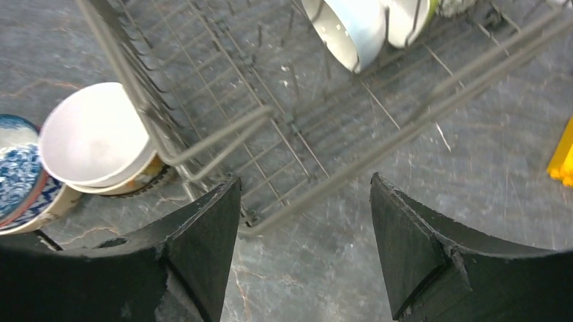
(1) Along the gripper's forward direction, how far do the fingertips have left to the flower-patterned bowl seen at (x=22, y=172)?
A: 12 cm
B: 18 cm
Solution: A
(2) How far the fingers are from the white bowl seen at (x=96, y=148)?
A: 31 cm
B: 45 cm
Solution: A
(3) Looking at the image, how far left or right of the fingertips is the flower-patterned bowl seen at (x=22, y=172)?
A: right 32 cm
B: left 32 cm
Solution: B
